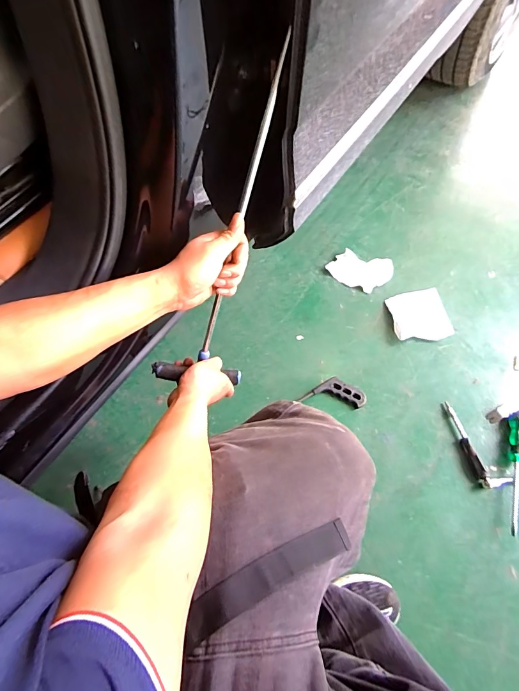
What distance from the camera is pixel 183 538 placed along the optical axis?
0.308 metres

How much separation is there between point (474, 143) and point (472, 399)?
90.4cm

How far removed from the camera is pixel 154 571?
0.874 ft

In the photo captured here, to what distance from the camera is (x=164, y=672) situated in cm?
22.5

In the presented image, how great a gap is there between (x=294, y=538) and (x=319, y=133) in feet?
1.633

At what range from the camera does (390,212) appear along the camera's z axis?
1.113 metres

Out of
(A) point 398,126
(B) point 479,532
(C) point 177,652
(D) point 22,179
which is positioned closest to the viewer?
(C) point 177,652

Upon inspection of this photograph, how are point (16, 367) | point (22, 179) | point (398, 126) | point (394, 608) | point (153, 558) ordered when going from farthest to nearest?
point (398, 126), point (394, 608), point (22, 179), point (16, 367), point (153, 558)

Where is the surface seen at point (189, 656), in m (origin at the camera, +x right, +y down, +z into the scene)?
(-0.066, 0.294, 0.350)

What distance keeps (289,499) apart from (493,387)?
69.5 centimetres

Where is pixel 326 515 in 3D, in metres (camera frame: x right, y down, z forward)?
(0.077, 0.194, 0.424)

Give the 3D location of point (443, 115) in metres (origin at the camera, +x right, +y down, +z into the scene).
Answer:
(0.641, -0.801, 1.289)

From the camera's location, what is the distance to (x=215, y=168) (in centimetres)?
49.2

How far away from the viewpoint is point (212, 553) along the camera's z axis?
0.391 metres

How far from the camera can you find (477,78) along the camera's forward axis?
1.215 meters

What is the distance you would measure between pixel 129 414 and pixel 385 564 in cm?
63.9

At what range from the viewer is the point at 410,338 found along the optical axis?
0.934m

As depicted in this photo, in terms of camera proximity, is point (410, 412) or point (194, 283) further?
point (410, 412)

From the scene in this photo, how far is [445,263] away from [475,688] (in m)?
0.915

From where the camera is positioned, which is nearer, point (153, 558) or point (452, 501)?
point (153, 558)

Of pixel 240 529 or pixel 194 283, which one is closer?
pixel 240 529

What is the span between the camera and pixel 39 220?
52.8 cm

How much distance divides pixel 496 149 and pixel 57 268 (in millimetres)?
1396
